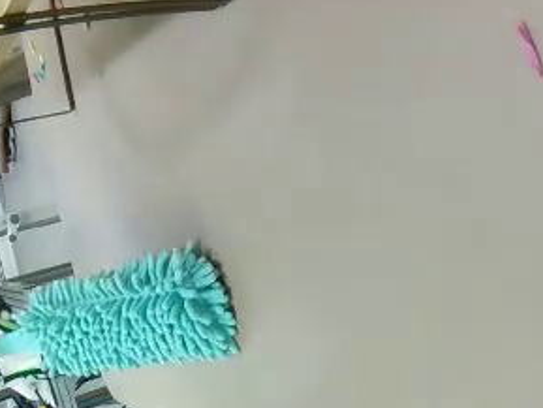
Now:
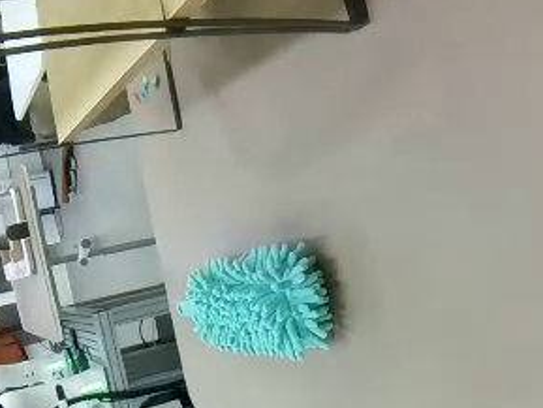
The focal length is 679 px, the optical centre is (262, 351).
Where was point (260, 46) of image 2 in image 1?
[137, 25]
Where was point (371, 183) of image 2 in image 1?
[244, 172]
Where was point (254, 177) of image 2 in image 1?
[140, 163]
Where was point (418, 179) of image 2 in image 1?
[288, 169]
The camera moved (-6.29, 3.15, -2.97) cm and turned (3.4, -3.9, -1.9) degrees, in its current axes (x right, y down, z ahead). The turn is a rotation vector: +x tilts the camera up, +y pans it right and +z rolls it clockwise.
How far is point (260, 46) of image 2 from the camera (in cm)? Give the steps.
Same point in image 1: (137, 25)
Lens distortion: too large to triangulate
Depth by eye ≈ 62.0 cm
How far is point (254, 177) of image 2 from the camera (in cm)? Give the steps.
Same point in image 1: (140, 163)
Lens distortion: too large to triangulate
Depth by eye ≈ 69.8 cm
